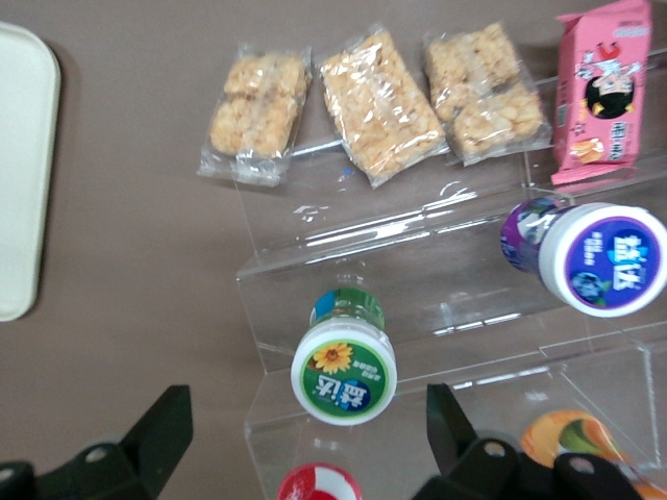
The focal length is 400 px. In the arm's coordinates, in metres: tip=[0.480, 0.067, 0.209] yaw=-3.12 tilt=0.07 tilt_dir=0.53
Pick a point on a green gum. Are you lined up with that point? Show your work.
Green gum: at (344, 370)
Where the gripper would land: (325, 340)
Gap right in the picture: about 0.010 m
Gap up in the picture: about -0.015 m
Picture right, in the arm's axes = (cos(yaw), sin(yaw)) = (cos(-3.12), sin(-3.12)) = (-1.000, -0.022)
Picture up, in the arm's axes = (-sin(yaw), cos(yaw)) = (0.022, -1.000)
Move = gap right * picture right + gap up * picture up = 0.010 * (-1.000, -0.022) + (-0.015) * (0.022, -1.000) = (-0.010, 0.015) m
Goal = tip + move = (0.480, 0.067) + (-0.010, 0.015) = (0.470, 0.082) m
Length of the move = sqrt((-0.010)^2 + 0.015^2) = 0.018 m
Lined up (within 0.02 m)? 0.018 < 0.02, so yes
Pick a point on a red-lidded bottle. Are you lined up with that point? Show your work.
Red-lidded bottle: at (320, 485)
Where the gripper would land: (325, 340)
Gap right in the picture: about -0.006 m
Gap up in the picture: about -0.086 m
Picture right, in the arm's axes = (cos(yaw), sin(yaw)) = (cos(-3.12), sin(-3.12)) = (-1.000, -0.022)
Picture up, in the arm's axes = (-sin(yaw), cos(yaw)) = (0.022, -1.000)
Move = gap right * picture right + gap up * picture up = -0.006 * (-1.000, -0.022) + (-0.086) * (0.022, -1.000) = (0.004, 0.086) m
Goal = tip + move = (0.480, 0.067) + (0.004, 0.086) = (0.484, 0.153) m
Length of the move = sqrt(0.004^2 + 0.086^2) = 0.086 m
Lined up (within 0.02 m)? 0.086 >= 0.02, so no
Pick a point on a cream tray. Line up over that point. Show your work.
Cream tray: at (21, 167)
Where the gripper would land: (325, 340)
Gap right in the picture: about -0.293 m
Gap up in the picture: about 0.101 m
Picture right, in the arm's axes = (cos(yaw), sin(yaw)) = (cos(-3.12), sin(-3.12)) = (-1.000, -0.022)
Picture up, in the arm's axes = (-sin(yaw), cos(yaw)) = (0.022, -1.000)
Move = gap right * picture right + gap up * picture up = -0.293 * (-1.000, -0.022) + 0.101 * (0.022, -1.000) = (0.295, -0.095) m
Goal = tip + move = (0.480, 0.067) + (0.295, -0.095) = (0.775, -0.028) m
Length of the move = sqrt(0.295^2 + (-0.095)^2) = 0.310 m
Already lined up (within 0.02 m)? 0.310 >= 0.02, so no
